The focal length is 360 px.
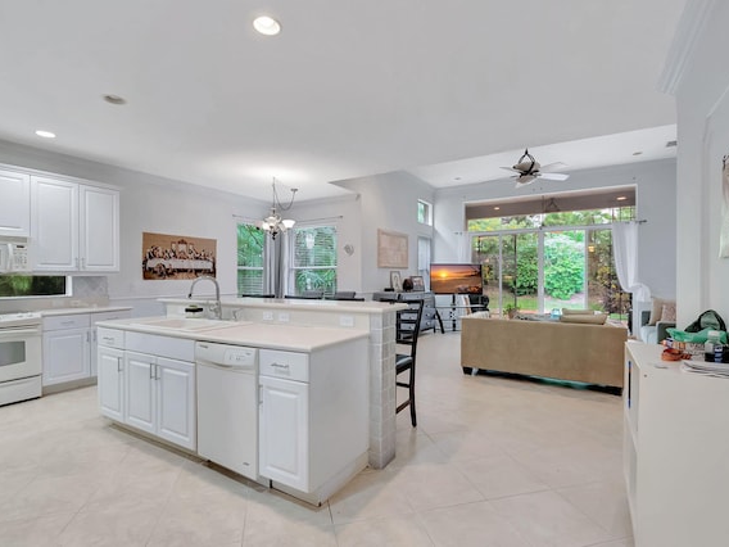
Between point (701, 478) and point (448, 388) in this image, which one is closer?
point (701, 478)

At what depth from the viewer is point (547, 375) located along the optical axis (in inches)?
163

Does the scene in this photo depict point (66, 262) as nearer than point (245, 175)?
Yes

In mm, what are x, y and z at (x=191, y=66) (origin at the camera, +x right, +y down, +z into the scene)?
(-1147, -1380, 2418)

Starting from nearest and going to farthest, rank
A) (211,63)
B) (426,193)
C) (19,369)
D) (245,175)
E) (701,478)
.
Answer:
(701,478), (211,63), (19,369), (245,175), (426,193)

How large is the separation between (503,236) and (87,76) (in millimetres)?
7898

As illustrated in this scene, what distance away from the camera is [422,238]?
8.72 m

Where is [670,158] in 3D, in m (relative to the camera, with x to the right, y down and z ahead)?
(5.72, -2.15, 6.75)

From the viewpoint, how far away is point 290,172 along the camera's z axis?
5.02m

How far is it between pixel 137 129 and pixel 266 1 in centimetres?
231

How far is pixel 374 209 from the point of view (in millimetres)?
6831

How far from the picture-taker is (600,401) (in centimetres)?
367

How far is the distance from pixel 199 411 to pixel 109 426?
133cm

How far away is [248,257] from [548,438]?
562cm

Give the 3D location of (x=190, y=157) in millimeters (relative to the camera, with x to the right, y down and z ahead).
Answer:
(-2072, -1387, 4336)

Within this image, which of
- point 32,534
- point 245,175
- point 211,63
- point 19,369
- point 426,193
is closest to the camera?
point 32,534

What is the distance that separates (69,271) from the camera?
13.6ft

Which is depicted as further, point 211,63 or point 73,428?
point 73,428

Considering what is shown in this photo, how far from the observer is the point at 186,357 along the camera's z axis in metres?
2.41

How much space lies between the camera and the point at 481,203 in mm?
8684

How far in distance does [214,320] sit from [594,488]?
2.97m

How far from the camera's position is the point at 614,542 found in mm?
1730

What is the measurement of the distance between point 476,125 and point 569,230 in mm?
5500
